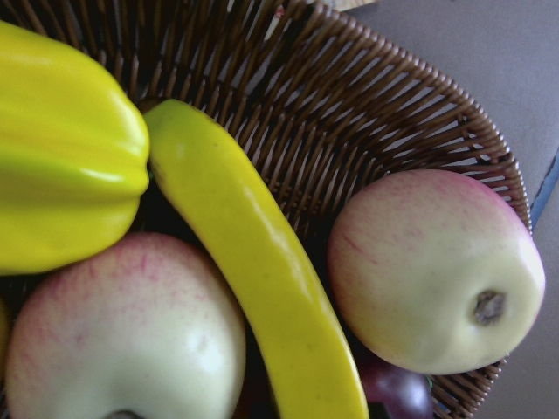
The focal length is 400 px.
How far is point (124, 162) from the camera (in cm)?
10.8
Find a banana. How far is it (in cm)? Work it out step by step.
Position in the image: (204, 174)
Endpoints: (227, 280), (299, 241)
Span in the image = √((299 − 227)² + (280 − 241)²) = 82 px
Physical span ≈ 2.3 cm
Depth = focal length × physical span ÷ span in the image = 400 × 2.3 ÷ 82 = 11.2 cm
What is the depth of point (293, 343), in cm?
11.6
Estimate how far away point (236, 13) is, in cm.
13.5
